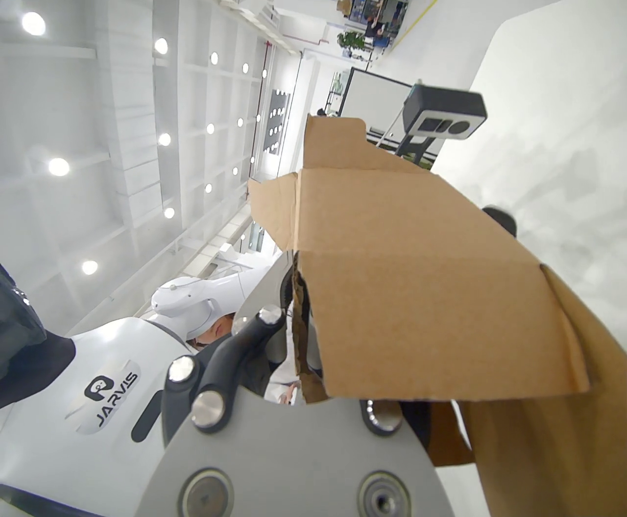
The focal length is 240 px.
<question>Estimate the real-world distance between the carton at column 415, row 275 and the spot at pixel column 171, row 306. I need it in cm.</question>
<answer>approximately 54.6 cm</answer>
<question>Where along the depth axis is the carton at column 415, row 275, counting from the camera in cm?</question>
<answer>approximately 6.8 cm</answer>
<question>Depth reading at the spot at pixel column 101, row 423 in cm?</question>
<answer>approximately 26.1 cm</answer>
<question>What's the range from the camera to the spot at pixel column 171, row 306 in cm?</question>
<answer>approximately 48.8 cm</answer>
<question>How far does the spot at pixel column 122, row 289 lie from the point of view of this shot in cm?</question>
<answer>approximately 404.3 cm</answer>
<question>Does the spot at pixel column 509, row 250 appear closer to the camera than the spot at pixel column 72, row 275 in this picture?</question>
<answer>yes</answer>
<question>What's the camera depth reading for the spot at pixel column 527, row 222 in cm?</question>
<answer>approximately 25.5 cm</answer>
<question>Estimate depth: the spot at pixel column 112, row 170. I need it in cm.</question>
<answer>approximately 377.1 cm</answer>
